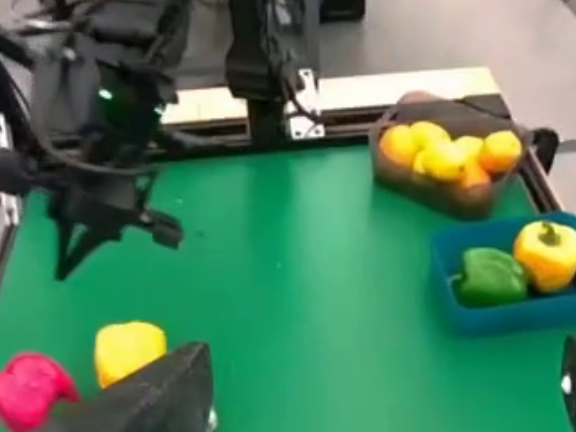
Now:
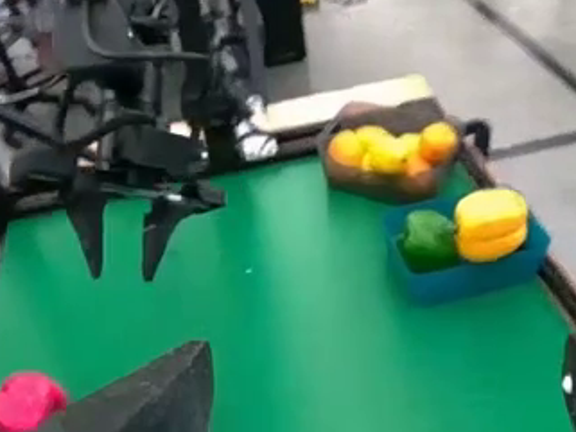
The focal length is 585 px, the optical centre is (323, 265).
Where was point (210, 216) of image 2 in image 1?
[243, 196]
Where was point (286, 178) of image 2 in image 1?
[330, 165]
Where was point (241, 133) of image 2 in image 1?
[288, 111]
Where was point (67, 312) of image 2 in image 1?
[84, 284]
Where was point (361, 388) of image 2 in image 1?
[384, 417]
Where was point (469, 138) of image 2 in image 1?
[533, 149]
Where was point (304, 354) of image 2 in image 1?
[327, 368]
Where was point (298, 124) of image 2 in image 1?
[351, 106]
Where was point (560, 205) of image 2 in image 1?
out of view
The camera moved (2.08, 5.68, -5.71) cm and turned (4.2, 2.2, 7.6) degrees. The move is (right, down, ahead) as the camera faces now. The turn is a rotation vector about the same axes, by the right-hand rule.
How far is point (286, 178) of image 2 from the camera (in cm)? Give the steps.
Match in image 1: (330, 165)
Lens distortion: small
Without the rotation = (330, 165) rotated by (-4.2, -2.2, -7.6) degrees = (297, 210)
Disparity in y = 210 - 178 = 32 px
Pixels from centre = 210 - 265 = -55 px
Depth = (focal length · move down - pixels from centre · move ahead) / disparity = (585 · 5.68 - (-55) · (-5.71)) / 32 = (3322.8 - 314.05) / 32 = 3008.75 / 32 = 94.0 cm
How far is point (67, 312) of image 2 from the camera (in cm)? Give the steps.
Match in image 1: (84, 284)
Lens distortion: small
Without the rotation = (84, 284) rotated by (-4.2, -2.2, -7.6) degrees = (63, 361)
Disparity in y = 361 - 312 = 49 px
Pixels from centre = 361 - 265 = 96 px
Depth = (focal length · move down - pixels from centre · move ahead) / disparity = (585 · 5.68 - 96 · (-5.71)) / 49 = (3322.8 - (-548.16)) / 49 = 3870.96 / 49 = 79.0 cm
